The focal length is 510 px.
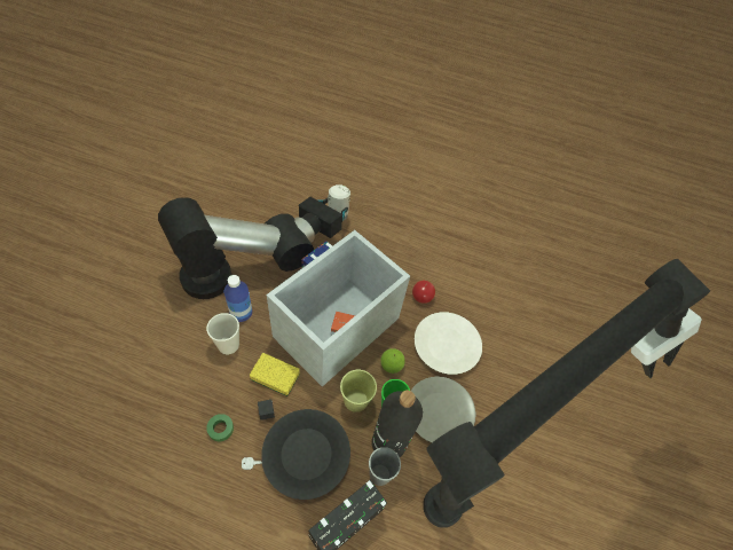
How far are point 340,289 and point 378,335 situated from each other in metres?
0.186

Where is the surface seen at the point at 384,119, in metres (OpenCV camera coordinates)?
(0.068, -0.596, 1.960)

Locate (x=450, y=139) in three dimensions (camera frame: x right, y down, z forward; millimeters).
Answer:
(318, -513, 1929)

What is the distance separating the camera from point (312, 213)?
4.823 feet

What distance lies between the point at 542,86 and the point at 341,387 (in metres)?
1.629

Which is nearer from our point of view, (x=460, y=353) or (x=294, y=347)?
(x=294, y=347)

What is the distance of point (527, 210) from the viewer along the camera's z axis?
69.13 inches

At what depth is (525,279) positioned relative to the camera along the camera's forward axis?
5.218 ft

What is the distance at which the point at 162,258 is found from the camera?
152.1 centimetres

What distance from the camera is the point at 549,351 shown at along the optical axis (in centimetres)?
145.4

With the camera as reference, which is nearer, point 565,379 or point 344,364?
point 565,379

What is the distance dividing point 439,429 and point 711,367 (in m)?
0.837

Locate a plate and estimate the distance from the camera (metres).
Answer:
(442,406), 1.332 metres

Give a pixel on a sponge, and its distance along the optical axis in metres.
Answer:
[275, 374], 1.314 metres

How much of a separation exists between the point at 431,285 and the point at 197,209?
2.203 ft

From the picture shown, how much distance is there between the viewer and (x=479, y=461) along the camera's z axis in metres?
0.610

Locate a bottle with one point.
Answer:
(238, 298)

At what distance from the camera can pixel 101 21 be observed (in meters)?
2.165

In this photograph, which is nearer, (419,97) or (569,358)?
(569,358)

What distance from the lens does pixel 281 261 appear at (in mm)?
1372
